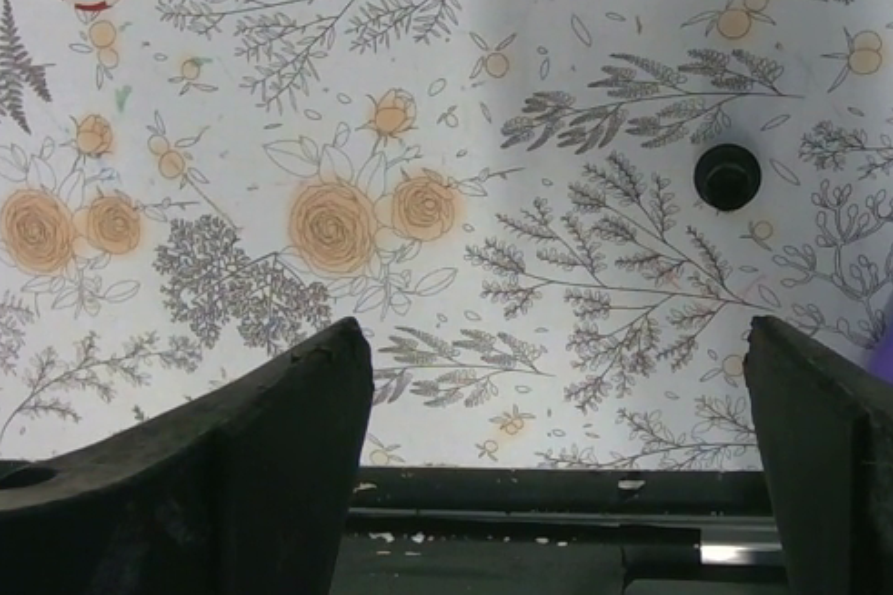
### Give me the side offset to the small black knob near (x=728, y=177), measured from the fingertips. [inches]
About 2.4 in to the right.

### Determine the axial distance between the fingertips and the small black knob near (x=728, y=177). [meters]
Estimated 0.118 m.

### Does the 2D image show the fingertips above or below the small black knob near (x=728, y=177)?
The fingertips appear below the small black knob near (x=728, y=177) in the 2D image.

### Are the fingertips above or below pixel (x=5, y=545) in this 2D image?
The fingertips appear above pixel (x=5, y=545) in the 2D image.

